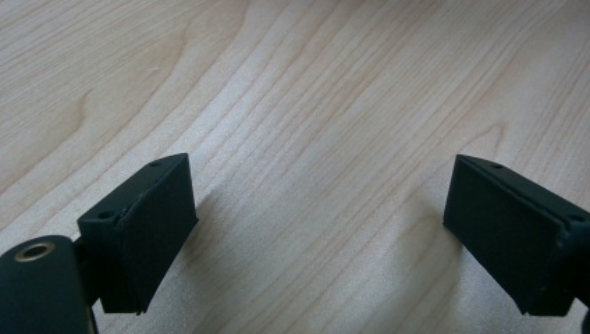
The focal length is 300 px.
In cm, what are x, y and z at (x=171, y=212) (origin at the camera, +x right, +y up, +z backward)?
(-3.2, -1.2, -7.8)

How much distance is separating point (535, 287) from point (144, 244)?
0.09 metres

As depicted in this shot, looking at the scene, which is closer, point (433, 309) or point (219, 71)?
point (433, 309)

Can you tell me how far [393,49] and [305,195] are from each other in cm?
7.8

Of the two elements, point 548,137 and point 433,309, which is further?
point 548,137

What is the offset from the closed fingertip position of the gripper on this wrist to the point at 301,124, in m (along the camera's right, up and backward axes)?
(-0.008, 0.023, -0.002)

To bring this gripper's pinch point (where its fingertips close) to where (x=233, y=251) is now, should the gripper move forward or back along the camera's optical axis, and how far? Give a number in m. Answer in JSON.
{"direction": "back", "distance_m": 0.018}

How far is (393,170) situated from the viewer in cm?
10.6

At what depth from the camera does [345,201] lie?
101 millimetres

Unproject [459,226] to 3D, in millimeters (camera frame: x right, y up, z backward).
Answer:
(49, -18, -88)

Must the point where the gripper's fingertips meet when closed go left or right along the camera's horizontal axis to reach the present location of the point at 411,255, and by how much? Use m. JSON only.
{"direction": "right", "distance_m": 0.026}

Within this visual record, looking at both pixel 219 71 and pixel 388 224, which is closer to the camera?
pixel 388 224

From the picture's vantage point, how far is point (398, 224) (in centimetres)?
9.8

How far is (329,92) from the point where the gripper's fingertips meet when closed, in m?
0.04

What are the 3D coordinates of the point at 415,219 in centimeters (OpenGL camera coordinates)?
(4.0, -1.7, -9.9)

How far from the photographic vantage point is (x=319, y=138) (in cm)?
11.2

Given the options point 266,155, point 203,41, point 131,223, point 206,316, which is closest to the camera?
point 131,223

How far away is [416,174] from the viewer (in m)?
0.10

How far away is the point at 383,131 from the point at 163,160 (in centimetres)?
7.7

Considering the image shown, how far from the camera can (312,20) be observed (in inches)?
5.50

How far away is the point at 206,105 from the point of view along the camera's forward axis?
4.68 inches

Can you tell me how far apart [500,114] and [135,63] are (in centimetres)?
15.1

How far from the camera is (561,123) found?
0.11 meters

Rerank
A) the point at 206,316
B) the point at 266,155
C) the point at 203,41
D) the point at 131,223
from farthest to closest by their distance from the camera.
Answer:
the point at 203,41 → the point at 266,155 → the point at 206,316 → the point at 131,223

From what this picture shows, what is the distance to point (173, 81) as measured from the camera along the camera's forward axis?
12.4cm

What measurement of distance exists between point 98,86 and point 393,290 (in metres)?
0.14

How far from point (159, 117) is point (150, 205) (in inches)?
2.30
